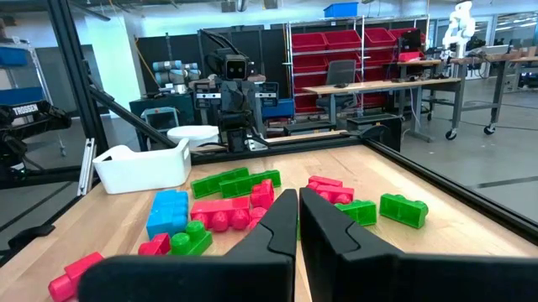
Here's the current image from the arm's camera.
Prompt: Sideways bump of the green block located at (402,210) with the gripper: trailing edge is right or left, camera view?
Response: Left.

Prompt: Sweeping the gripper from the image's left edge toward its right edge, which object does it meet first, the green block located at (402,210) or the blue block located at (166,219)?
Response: The blue block.

